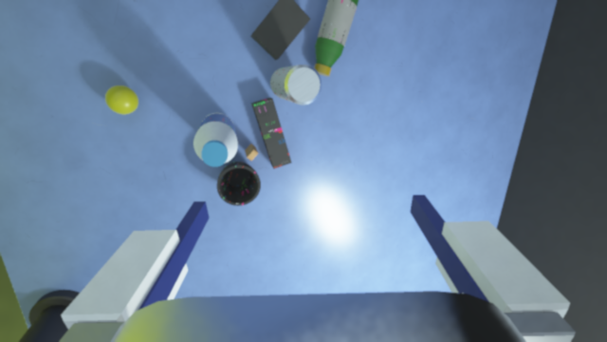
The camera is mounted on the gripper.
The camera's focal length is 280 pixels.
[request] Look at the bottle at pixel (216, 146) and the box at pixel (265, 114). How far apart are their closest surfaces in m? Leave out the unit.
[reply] 0.041
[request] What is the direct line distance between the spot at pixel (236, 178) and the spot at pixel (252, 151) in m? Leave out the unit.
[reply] 0.084
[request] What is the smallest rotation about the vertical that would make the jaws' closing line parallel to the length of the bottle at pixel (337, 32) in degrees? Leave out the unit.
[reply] 70
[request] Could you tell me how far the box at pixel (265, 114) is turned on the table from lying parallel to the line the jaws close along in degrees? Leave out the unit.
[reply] 77
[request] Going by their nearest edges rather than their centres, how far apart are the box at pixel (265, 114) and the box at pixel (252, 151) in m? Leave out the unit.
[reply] 0.017
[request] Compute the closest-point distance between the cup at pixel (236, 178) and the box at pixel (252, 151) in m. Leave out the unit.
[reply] 0.010
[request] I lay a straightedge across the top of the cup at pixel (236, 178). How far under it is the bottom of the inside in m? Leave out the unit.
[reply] 0.057
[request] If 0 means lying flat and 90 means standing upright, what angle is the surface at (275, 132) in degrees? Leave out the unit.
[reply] 0
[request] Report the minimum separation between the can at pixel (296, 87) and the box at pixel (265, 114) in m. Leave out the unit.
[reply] 0.009
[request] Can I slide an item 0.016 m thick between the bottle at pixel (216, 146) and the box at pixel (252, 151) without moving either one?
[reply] yes
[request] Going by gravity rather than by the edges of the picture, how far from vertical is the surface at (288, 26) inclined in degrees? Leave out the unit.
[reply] 90
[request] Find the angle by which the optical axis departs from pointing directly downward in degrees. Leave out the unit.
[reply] 24
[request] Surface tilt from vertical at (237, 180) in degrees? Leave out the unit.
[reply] 90
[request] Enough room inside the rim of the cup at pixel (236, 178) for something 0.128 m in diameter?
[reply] no
